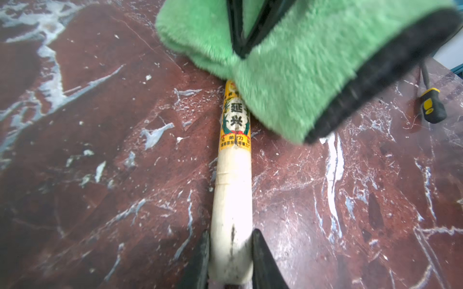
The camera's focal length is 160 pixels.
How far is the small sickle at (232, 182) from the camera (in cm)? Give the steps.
Actual size ≈ 2.2 cm
Edge pixels: (214, 182), (251, 183)
Apparent size = √((251 − 214)² + (183 − 182)²) = 37 px
Distance = focal length × actual size ÷ apparent size = 160 × 2.2 ÷ 37 = 9.5 cm
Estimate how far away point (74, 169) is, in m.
0.098
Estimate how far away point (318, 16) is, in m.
0.076
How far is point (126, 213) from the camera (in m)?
0.096
